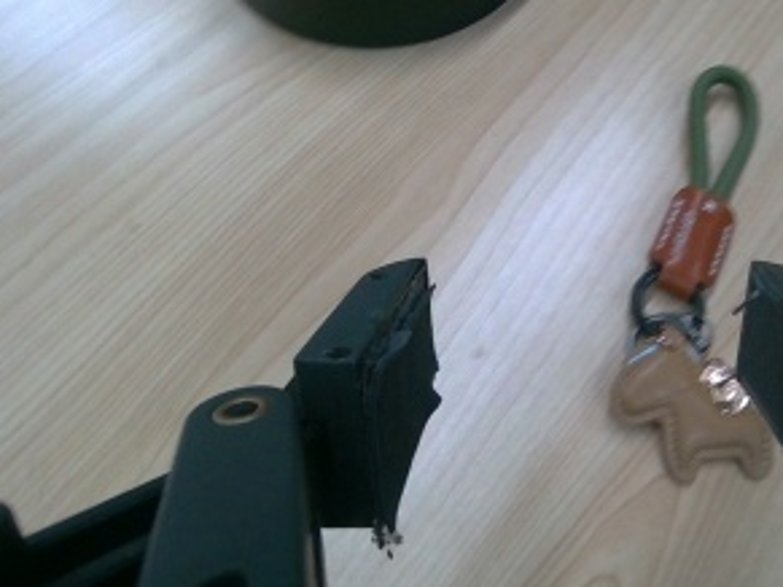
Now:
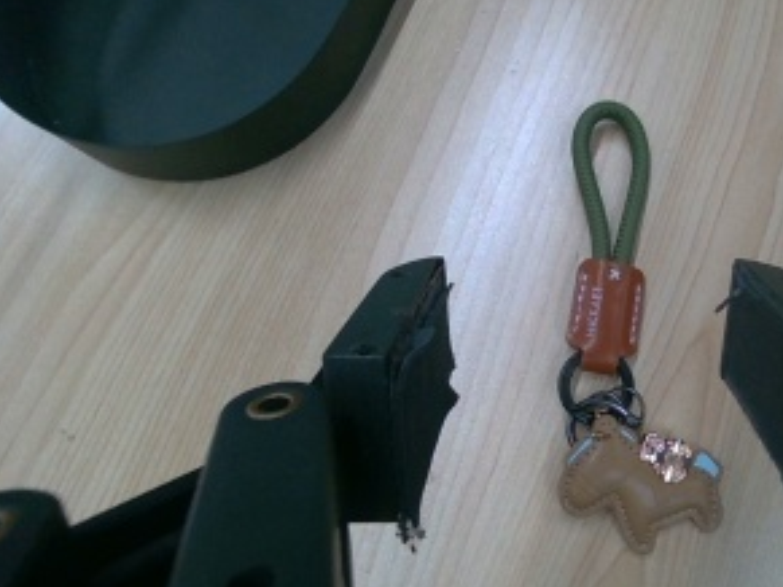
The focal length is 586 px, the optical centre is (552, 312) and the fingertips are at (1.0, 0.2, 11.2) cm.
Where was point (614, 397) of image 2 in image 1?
[684, 321]
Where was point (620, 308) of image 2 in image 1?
[706, 241]
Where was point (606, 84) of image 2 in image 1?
[728, 61]
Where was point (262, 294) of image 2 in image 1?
[361, 150]
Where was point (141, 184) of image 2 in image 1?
[278, 37]
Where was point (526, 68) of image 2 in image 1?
[657, 31]
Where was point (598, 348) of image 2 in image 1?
[680, 268]
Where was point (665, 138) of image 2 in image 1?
[775, 116]
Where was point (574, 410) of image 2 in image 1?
[643, 319]
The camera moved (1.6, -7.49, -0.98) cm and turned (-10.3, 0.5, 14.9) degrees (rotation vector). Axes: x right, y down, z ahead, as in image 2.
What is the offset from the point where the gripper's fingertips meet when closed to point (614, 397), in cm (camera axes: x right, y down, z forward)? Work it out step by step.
Match in image 1: (684, 321)
Lens distortion: small
Without the rotation = (684, 321) rotated by (10.3, -0.5, -14.9) degrees = (665, 182)
Parallax in y = 182 - 397 = -215 px
Pixels from centre = 182 - 312 = -130 px
Depth = (focal length * move down - pixels from centre * move ahead) / parallax = (586 * (-7.49) - (-130) * (-0.98)) / (-215) = (-4389.14 - 127.4) / (-215) = -4516.54 / (-215) = 21.0 cm
Right of the camera = (x - centre x) * depth / focal length = (614 - 552) * 21.0 / 586 = 2.2 cm
Down from the camera = (y - centre y) * depth / focal length = (397 - 312) * 21.0 / 586 = 3.0 cm
Offset = (right, down, depth) - fingertips = (2.2, 3.0, 21.0) - (1.0, 0.2, 11.2) = (1.2, 2.8, 9.8) cm
Would closing now pinch that exact spot? no
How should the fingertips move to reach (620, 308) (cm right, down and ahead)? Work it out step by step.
Match in image 1: (706, 241)
Lens distortion: small
Without the rotation = (706, 241) rotated by (10.3, -0.5, -14.9) degrees = (669, 93)
Parallax in y = 93 - 308 = -215 px
Pixels from centre = 93 - 312 = -219 px
Depth = (focal length * move down - pixels from centre * move ahead) / parallax = (586 * (-7.49) - (-219) * (-0.98)) / (-215) = (-4389.14 - 214.62) / (-215) = -4603.76 / (-215) = 21.4 cm
Right of the camera = (x - centre x) * depth / focal length = (620 - 552) * 21.4 / 586 = 2.5 cm
Down from the camera = (y - centre y) * depth / focal length = (308 - 312) * 21.4 / 586 = -0.1 cm
Offset = (right, down, depth) - fingertips = (2.5, -0.1, 21.4) - (1.0, 0.2, 11.2) = (1.5, -0.3, 10.2) cm
Would closing now pinch that exact spot? no
